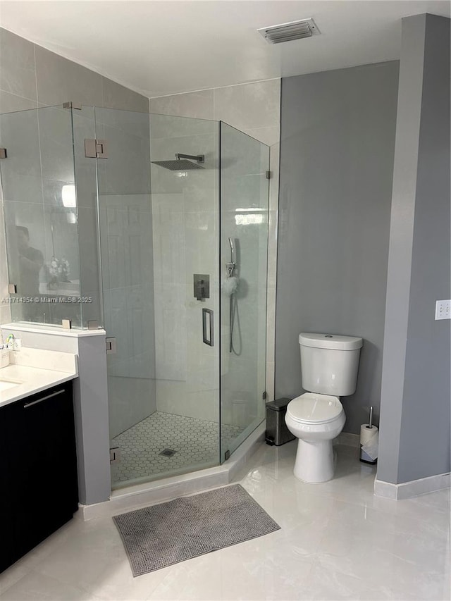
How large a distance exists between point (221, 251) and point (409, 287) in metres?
1.11

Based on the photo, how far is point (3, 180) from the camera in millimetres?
2393

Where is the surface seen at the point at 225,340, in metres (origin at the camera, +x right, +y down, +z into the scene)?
(0.00, 0.27, 2.86)

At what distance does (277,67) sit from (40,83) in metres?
1.53

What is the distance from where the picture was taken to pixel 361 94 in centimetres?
294

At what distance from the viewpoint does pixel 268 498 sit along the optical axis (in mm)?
2594

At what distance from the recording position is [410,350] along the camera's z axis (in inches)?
96.5

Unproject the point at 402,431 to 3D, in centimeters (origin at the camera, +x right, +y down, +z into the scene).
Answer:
(104, 77, 253)

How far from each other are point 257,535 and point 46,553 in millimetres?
1056

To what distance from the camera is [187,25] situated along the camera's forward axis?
2305 mm

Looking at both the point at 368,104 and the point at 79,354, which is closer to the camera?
the point at 79,354

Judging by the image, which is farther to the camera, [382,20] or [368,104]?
[368,104]

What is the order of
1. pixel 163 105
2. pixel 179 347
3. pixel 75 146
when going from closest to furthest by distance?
1. pixel 75 146
2. pixel 179 347
3. pixel 163 105

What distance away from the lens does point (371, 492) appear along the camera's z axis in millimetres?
2658

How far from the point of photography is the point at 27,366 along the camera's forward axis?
240 centimetres

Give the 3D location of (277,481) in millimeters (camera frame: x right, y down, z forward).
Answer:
(339, 1170, 2787)

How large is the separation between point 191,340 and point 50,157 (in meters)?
1.36

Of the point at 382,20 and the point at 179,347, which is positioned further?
the point at 179,347

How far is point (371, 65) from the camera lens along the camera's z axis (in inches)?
113

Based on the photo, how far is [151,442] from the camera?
2781mm

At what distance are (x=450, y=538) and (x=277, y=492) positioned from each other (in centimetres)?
95

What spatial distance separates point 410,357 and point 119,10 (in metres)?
2.40

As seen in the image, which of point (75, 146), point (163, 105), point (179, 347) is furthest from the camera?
point (163, 105)
